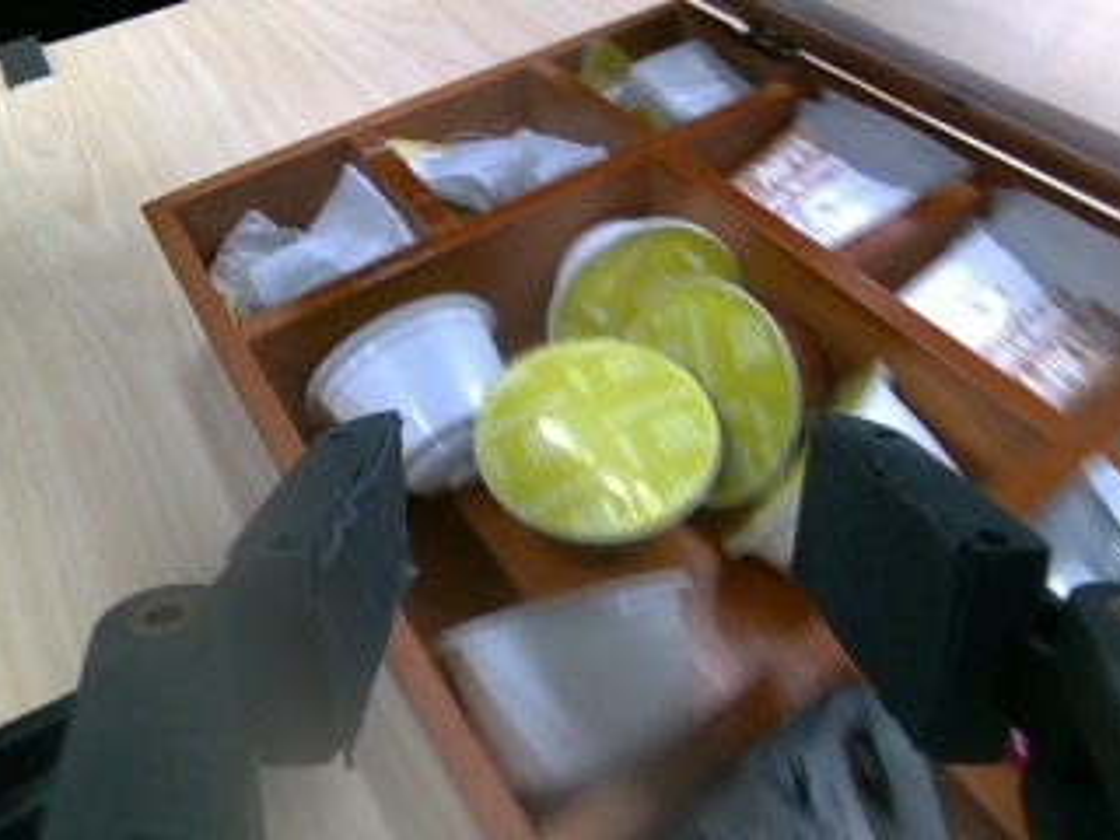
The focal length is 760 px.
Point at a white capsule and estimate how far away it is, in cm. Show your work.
Location: (411, 372)
Opposite edges: (320, 365), (481, 402)
Apparent size = √((481 - 320)² + (402 - 365)²) = 165 px
Actual size ≈ 3.7 cm
Distance from the camera = focal length · actual size / apparent size = 760 · 3.7 / 165 = 17.0 cm
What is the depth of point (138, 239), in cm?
28.2
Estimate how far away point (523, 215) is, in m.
0.198
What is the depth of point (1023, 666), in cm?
6.4
